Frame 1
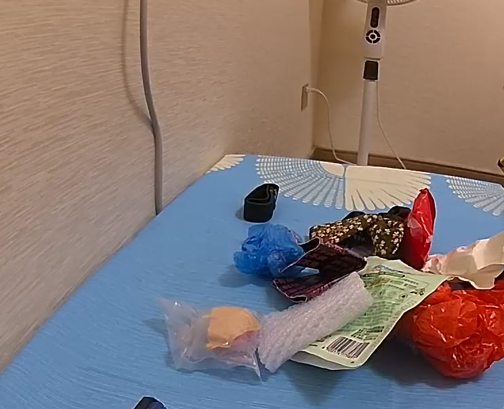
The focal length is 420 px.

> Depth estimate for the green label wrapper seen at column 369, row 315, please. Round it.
0.26 metres.
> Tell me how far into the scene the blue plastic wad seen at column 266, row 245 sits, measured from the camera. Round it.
0.36 metres.
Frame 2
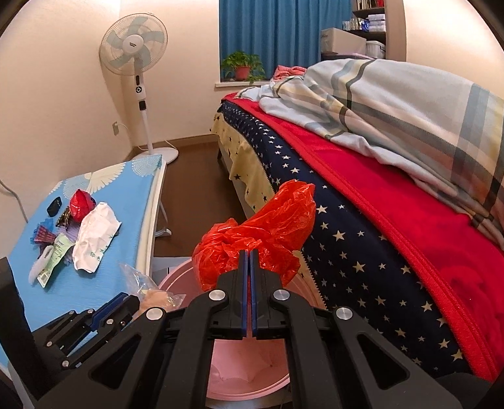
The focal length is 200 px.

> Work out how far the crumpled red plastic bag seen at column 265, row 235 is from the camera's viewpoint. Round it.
Its depth is about 0.13 metres.
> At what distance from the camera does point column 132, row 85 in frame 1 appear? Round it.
Around 0.41 metres.
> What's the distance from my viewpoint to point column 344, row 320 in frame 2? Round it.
Point column 344, row 320 in frame 2 sits about 0.06 metres away.
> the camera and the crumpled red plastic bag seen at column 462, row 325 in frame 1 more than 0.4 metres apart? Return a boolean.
false
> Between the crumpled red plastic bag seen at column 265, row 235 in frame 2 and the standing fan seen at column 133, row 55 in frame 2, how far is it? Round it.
Approximately 1.34 metres.
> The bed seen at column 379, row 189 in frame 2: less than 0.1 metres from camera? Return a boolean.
false
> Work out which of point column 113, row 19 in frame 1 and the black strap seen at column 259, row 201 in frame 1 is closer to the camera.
Point column 113, row 19 in frame 1 is the nearer one.
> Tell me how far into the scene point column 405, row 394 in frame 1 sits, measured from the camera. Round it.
That's 0.24 metres.
